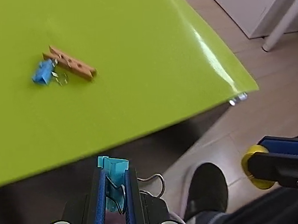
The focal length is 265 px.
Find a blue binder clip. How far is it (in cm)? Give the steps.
Location: (42, 72)
Edges: (37, 84), (51, 59)
Span in the image = √((51 - 37)² + (84 - 59)²) = 29 px
True span ≈ 3.0 cm
Depth = focal length · true span / span in the image = 265 · 3.0 / 29 = 27.4 cm
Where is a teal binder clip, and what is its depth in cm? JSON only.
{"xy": [112, 167], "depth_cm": 12.2}
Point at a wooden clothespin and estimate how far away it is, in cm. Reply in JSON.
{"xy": [73, 64], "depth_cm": 26.6}
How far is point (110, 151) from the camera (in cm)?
24.8
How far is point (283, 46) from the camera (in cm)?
104.8
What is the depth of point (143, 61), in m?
0.300
